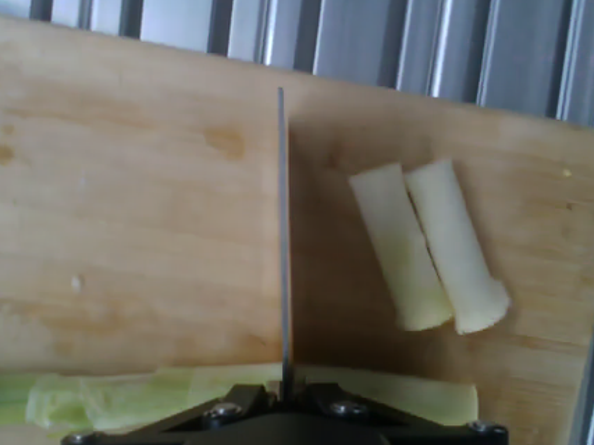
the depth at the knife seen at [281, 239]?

~0.216 m

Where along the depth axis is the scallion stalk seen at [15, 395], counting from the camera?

~0.211 m

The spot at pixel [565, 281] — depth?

~0.219 m

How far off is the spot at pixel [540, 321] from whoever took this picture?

~0.219 m

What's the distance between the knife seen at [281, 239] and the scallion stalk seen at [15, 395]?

~0.102 m

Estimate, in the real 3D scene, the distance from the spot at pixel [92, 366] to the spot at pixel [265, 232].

~0.074 m

